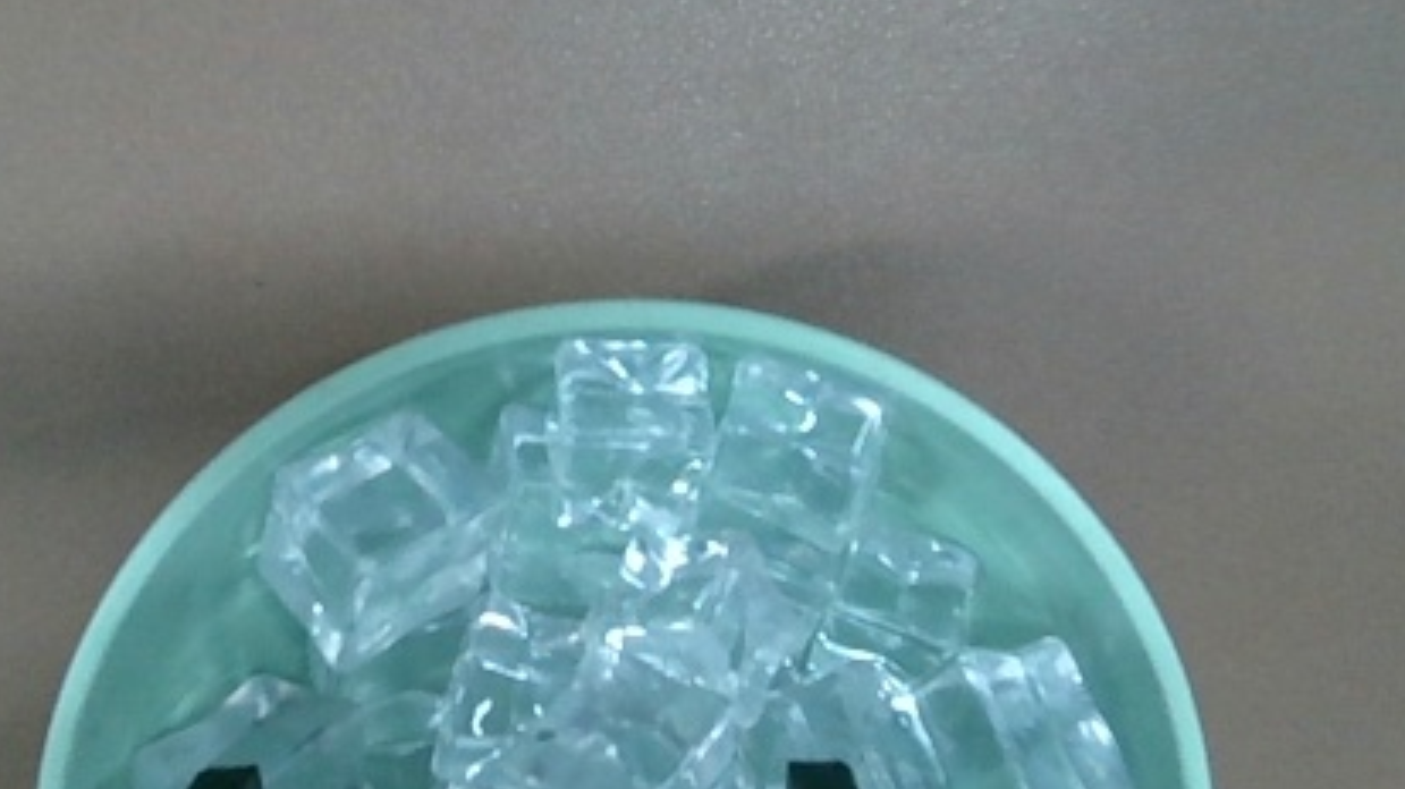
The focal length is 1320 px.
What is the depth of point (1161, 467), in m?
0.200
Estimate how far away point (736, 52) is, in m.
0.191
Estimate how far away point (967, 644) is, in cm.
17.0
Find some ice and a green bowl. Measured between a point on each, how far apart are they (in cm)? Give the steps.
Ice: at (382, 522), depth ~ 16.1 cm
Green bowl: at (185, 624), depth ~ 15.7 cm
Offset across the image ~ 2.6 cm
Depth offset = 16.1 - 15.7 = 0.4 cm
Total distance = sqrt(offset across the image**2 + depth offset**2) = sqrt(2.6**2 + 0.4**2) = 2.6 cm
